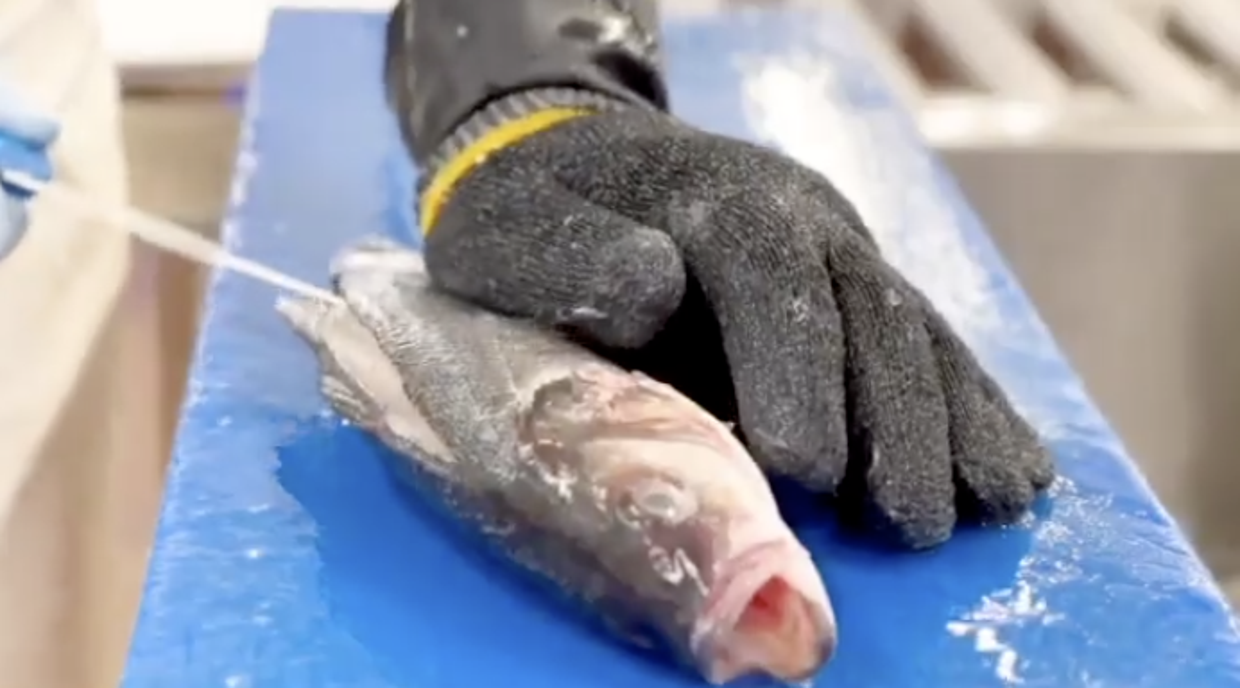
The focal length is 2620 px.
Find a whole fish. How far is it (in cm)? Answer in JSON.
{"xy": [570, 466], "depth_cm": 68.6}
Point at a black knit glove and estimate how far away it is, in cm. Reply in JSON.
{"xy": [735, 307], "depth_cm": 72.3}
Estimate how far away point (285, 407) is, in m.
0.80
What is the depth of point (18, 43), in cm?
92.4
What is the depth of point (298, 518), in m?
0.74
